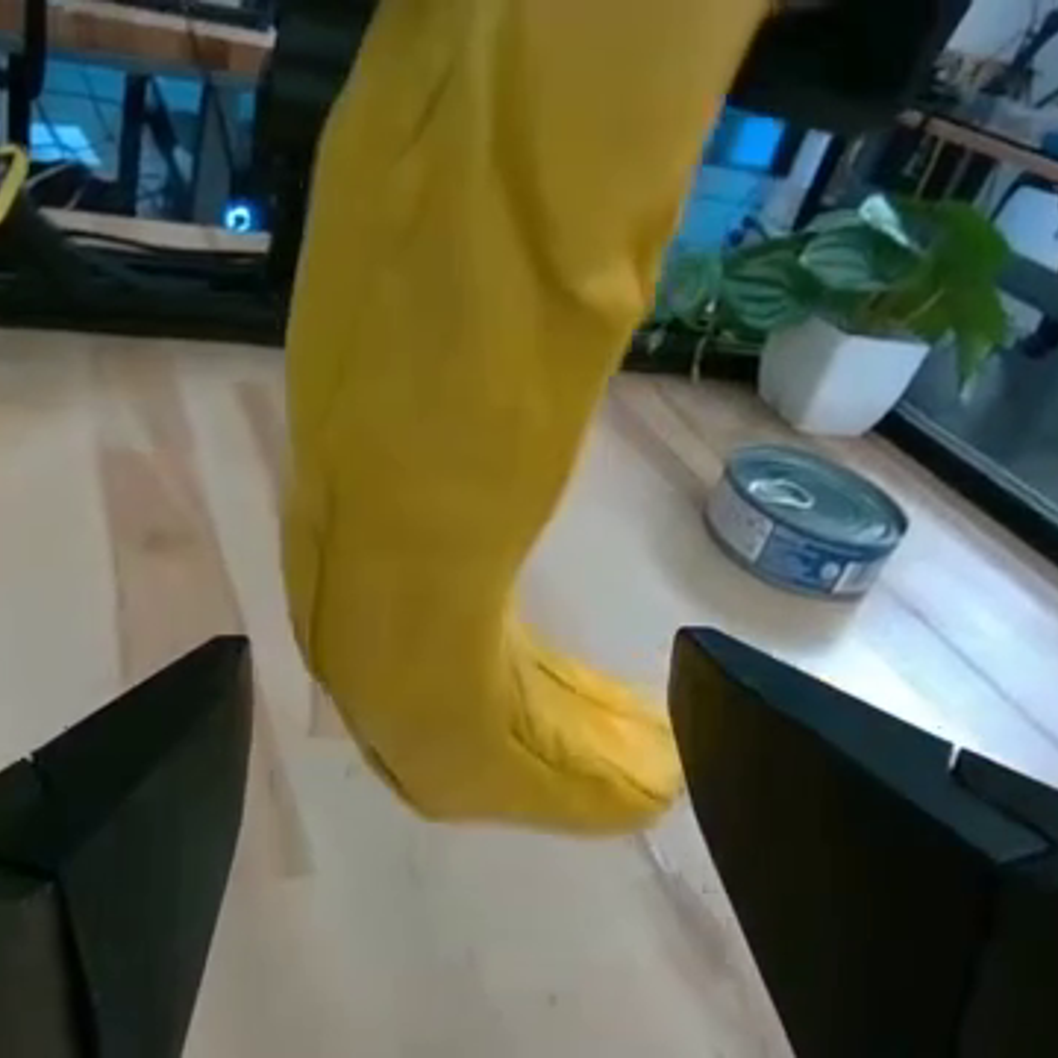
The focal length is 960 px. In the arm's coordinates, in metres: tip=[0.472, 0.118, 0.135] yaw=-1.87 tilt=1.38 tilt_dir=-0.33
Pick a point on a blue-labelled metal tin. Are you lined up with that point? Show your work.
Blue-labelled metal tin: pixel (803, 518)
Spot straight below the gripper: (479, 698)
Offset right in the picture ≈ 0.193 m
Offset up in the picture ≈ 0.283 m
Picture right, in the arm's axes = (cos(yaw), sin(yaw)) = (cos(-1.87), sin(-1.87)) = (-0.295, -0.956)
Picture up, in the arm's axes = (-sin(yaw), cos(yaw)) = (0.956, -0.295)
Move = offset right · picture right + offset up · picture up = 0.193 · (-0.295, -0.956) + 0.283 · (0.956, -0.295) = (0.214, -0.268) m
Target = tip + move = (0.472, 0.118) + (0.214, -0.268) = (0.686, -0.150) m
Length of the move = √(0.214² + (-0.268)²) = 0.343 m
Lined up (within 0.02 m)? 0.343 ≥ 0.02, so no
